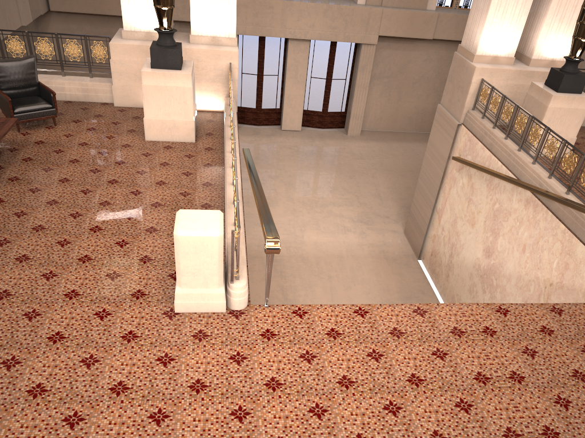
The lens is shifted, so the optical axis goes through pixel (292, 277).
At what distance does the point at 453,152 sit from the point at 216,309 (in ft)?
21.6

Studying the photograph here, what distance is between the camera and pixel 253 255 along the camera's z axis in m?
10.3

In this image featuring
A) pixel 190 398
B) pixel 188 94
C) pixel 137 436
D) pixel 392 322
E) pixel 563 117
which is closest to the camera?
pixel 137 436

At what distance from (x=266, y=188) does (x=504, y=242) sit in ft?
21.7

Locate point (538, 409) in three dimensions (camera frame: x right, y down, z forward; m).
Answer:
(1.90, 1.02, 3.89)

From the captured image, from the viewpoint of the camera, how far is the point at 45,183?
5.96 m

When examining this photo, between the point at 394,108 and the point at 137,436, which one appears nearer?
the point at 137,436

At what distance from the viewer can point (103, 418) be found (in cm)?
347

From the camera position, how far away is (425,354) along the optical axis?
4254mm

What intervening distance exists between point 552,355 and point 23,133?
7.10 metres

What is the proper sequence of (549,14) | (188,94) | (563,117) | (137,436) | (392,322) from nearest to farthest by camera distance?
(137,436), (392,322), (188,94), (563,117), (549,14)

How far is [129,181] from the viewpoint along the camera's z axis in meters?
6.20

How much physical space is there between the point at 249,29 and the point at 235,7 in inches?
259

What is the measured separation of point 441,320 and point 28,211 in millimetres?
4444

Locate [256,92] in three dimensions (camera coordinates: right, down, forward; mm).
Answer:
(-1084, -5612, 15278)

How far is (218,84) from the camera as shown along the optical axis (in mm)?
8119

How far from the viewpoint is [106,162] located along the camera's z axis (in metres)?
6.53

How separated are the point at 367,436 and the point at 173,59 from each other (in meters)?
5.54

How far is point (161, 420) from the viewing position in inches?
138

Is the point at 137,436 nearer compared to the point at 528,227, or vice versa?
the point at 137,436

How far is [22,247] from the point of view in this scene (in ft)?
16.2

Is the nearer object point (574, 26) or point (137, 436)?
point (137, 436)

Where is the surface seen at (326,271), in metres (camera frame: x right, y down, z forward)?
(0.68, -0.11, 10.12)
